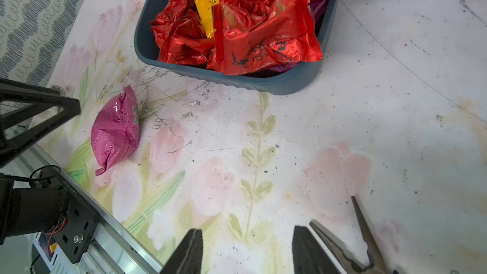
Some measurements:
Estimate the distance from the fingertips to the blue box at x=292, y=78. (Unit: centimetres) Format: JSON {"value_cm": 12.5}
